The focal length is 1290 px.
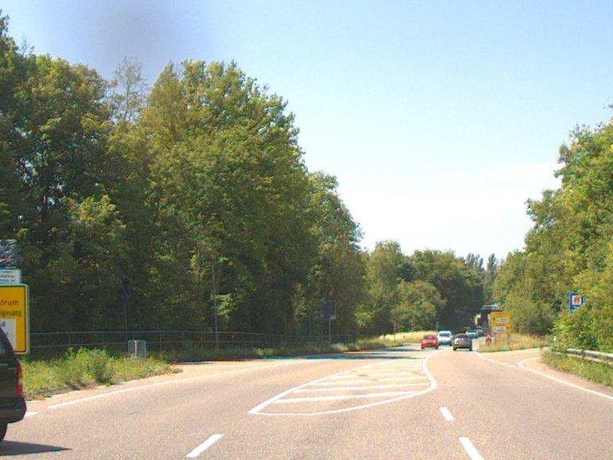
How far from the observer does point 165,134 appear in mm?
73406

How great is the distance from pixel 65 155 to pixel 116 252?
518 centimetres

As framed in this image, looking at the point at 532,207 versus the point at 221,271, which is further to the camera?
the point at 221,271

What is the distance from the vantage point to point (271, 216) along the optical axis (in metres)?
74.6

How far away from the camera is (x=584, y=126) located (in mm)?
59153

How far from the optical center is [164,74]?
73.8 m

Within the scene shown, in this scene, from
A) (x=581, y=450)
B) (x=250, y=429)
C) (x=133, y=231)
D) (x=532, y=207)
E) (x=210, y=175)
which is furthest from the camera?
(x=210, y=175)

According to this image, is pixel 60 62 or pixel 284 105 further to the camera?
pixel 284 105

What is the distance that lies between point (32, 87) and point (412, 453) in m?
41.7

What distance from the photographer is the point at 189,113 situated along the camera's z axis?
71596 mm

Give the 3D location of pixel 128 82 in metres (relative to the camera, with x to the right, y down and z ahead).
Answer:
(-8.98, -7.07, 66.57)

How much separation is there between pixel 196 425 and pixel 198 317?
51.9m

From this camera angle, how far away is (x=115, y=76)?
219 ft

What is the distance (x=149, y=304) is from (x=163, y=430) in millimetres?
47024

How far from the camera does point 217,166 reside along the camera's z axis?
69489 mm

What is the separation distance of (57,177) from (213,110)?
15462 millimetres

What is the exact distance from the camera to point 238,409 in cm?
2154

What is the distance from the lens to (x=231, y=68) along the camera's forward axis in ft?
244

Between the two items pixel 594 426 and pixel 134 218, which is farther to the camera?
pixel 134 218

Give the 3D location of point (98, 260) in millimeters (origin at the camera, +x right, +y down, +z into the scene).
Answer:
(-9643, 1382, 60783)

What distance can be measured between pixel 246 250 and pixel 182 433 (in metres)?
56.8

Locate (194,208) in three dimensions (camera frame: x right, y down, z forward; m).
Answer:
(-6.28, -1.13, 73.20)

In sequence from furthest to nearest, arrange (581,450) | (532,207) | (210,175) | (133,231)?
(210,175) → (532,207) → (133,231) → (581,450)
